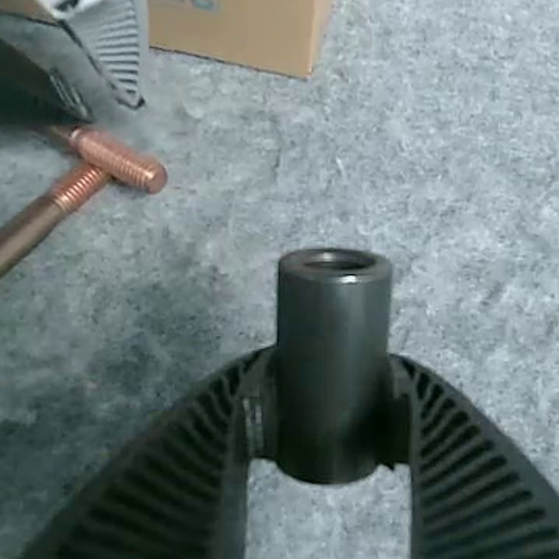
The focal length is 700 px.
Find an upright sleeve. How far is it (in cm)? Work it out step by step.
Position in the image: (333, 315)
Opposite edges: (332, 483), (334, 248)
Apparent size = √((334 − 332)² + (483 − 248)²) = 235 px
Actual size ≈ 3.9 cm
Depth = focal length × actual size / apparent size = 700 × 3.9 / 235 = 11.6 cm
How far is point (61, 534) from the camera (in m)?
0.08
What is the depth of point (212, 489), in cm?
8.9
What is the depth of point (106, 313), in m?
0.19
